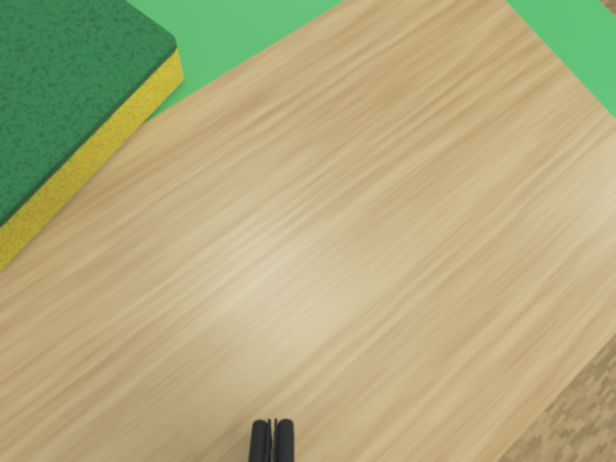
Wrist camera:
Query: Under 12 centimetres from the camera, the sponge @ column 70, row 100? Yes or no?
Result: No
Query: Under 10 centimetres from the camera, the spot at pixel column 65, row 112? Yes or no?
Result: No
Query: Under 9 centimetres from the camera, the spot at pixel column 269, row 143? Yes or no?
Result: No
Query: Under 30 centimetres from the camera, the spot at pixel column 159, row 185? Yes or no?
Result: Yes
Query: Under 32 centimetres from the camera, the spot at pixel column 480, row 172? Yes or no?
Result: Yes
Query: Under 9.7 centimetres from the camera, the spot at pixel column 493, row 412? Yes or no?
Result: No
